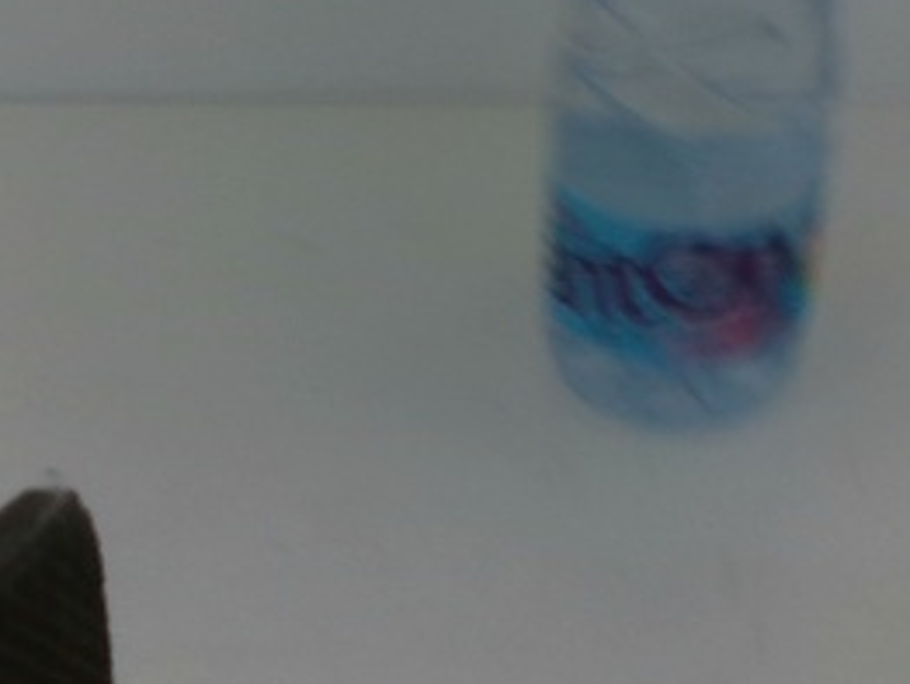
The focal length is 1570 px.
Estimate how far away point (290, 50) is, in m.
0.537
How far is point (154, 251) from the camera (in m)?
0.451
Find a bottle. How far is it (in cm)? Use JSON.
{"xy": [696, 67], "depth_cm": 32.8}
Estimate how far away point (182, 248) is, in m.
0.453
